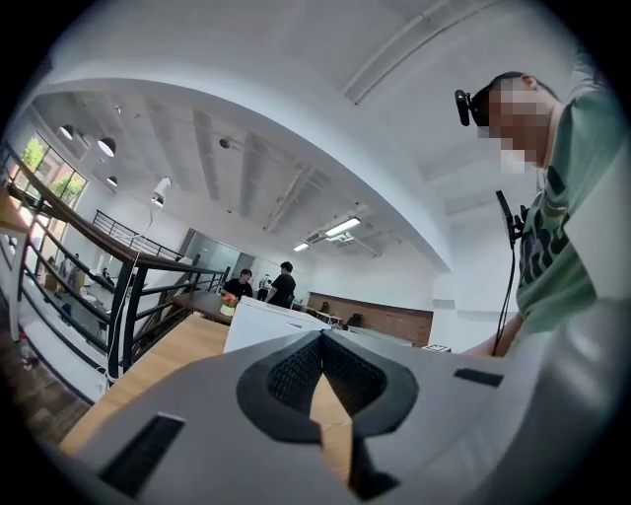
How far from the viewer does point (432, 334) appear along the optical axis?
6.802 ft

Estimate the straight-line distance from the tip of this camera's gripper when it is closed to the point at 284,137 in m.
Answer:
1.313

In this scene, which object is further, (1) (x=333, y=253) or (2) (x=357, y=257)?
(1) (x=333, y=253)

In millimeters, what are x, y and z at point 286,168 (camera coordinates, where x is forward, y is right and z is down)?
(3010, -706, -1950)

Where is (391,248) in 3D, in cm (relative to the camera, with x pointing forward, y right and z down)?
(379.6, 199.5, -20.3)

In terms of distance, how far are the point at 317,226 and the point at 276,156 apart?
8.361ft

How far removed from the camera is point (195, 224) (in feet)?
16.273

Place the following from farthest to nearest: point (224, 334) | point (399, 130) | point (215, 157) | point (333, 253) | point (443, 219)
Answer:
point (333, 253)
point (215, 157)
point (443, 219)
point (399, 130)
point (224, 334)

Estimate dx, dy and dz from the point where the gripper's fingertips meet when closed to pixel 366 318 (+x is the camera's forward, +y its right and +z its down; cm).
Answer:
(361.2, 127.8, 162.3)

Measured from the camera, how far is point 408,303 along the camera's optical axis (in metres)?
2.874

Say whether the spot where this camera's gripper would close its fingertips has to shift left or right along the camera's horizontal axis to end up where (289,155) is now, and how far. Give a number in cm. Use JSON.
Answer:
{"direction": "left", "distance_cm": 58.1}

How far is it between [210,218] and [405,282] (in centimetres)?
705.8

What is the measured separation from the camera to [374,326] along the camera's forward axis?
3.420 m

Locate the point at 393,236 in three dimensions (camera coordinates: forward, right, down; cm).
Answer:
(353.7, 192.2, -49.1)

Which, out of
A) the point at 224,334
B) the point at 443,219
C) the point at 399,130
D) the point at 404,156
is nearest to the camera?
the point at 224,334

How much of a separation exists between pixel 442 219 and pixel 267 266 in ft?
19.309

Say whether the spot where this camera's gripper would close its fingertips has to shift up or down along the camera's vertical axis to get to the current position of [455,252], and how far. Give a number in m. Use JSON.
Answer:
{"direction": "up", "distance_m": 0.120}

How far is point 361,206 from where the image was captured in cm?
327.6

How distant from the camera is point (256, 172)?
3.347 meters

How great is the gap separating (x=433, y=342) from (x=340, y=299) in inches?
122.76

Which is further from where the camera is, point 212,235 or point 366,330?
point 212,235

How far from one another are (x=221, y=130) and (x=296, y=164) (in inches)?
68.63

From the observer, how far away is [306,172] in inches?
107.35

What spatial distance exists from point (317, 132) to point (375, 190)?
70.5cm

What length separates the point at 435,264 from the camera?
2116 millimetres

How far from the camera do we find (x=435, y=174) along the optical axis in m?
1.759

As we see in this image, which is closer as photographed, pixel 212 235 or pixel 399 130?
pixel 399 130
